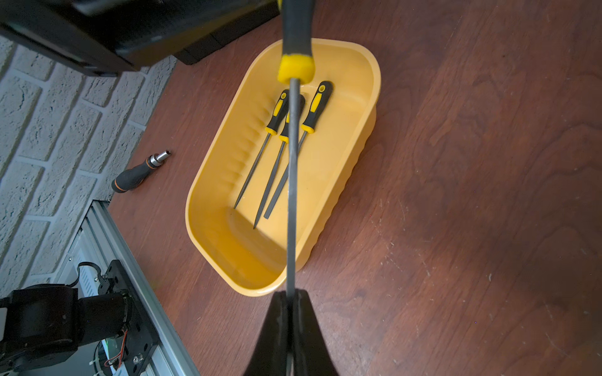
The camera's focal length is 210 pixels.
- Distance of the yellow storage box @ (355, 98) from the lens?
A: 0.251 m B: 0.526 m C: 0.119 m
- A: 0.251 m
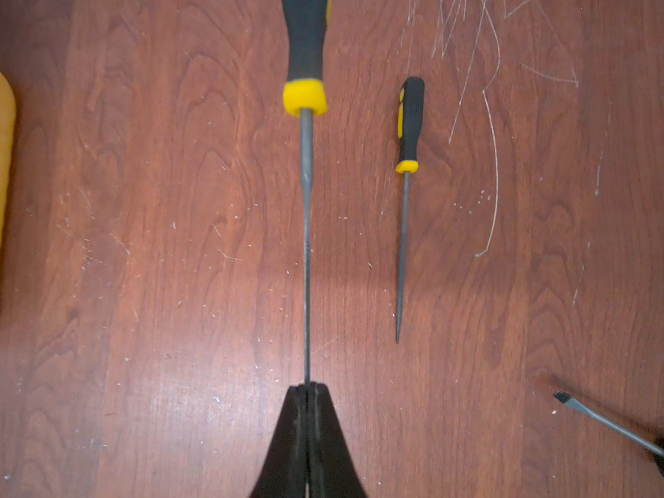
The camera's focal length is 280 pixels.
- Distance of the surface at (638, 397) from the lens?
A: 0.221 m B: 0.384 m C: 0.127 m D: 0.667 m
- A: 0.221 m
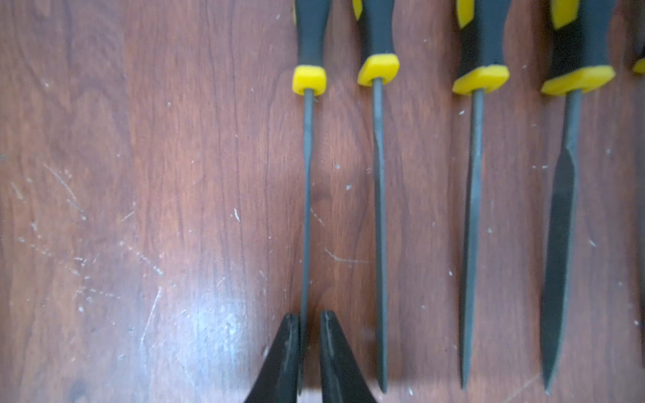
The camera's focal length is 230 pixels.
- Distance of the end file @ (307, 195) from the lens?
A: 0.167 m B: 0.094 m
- B: 0.094 m
